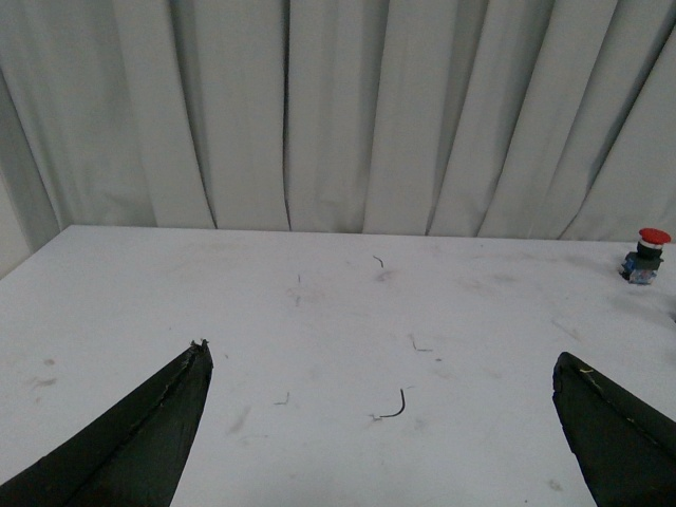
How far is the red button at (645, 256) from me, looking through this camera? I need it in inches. 23.1 in
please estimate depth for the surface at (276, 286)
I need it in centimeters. 56.8 cm
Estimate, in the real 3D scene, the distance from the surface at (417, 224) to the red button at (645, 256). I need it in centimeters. 32.4 cm
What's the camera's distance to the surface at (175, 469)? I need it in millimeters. 85 mm
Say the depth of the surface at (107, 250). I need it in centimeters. 62.9 cm
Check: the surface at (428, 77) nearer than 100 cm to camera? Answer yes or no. yes
